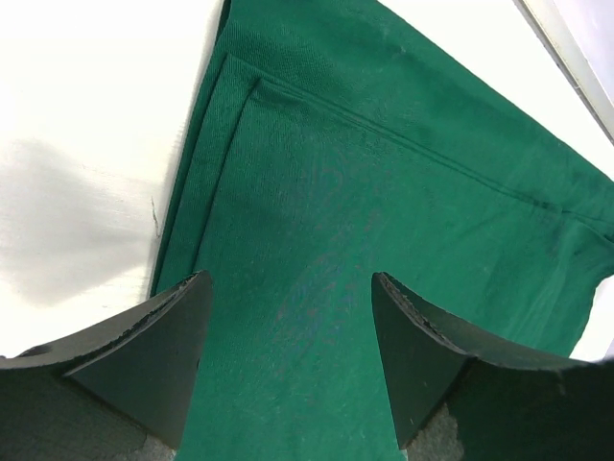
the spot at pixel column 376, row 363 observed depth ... 273 mm.
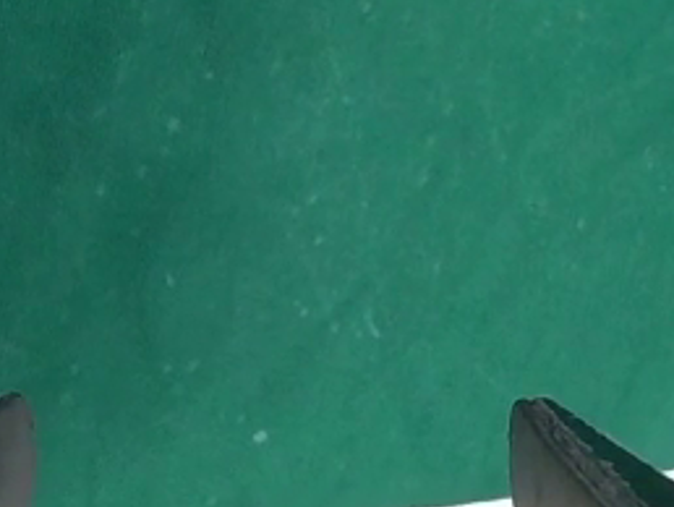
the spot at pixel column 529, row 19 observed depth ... 237 mm.
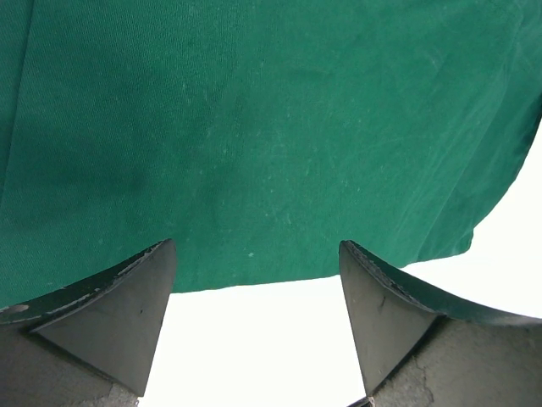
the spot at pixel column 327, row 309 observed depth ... 380 mm.
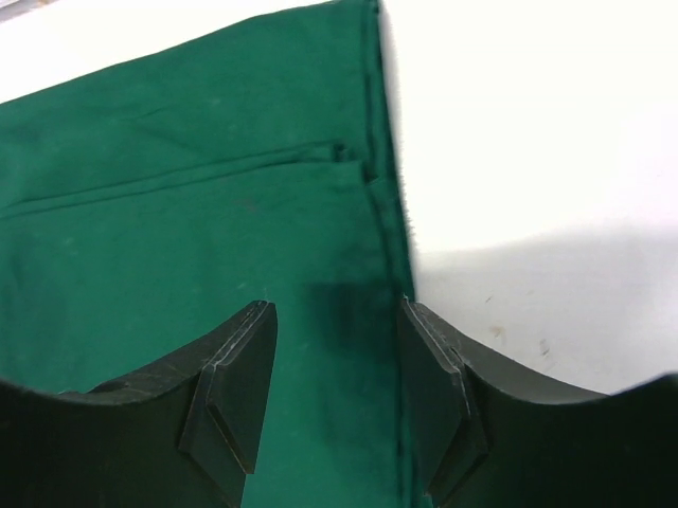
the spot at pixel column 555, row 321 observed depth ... 141 mm.
